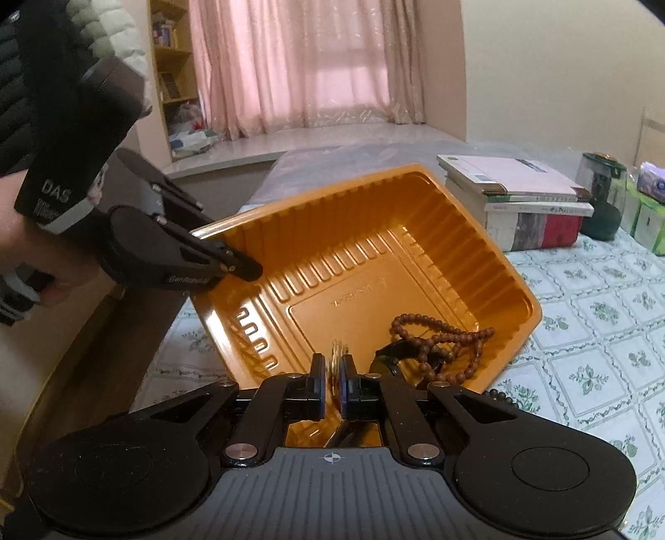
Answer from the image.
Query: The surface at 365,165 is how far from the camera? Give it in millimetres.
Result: 837 mm
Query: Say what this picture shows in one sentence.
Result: A black gripper is in front of a tilted orange plastic tray holding a string of brown beads and other small items, with another black gripper held by a hand on the left and a patterned tablecloth and books behind.
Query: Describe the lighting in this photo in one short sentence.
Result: Soft daylight comes through the curtained window, leaving the room evenly lit.
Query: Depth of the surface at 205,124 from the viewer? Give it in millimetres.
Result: 1669 mm
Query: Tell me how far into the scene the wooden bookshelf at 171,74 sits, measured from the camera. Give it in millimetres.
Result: 1493 mm
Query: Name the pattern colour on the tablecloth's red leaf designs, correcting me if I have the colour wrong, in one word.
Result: Green
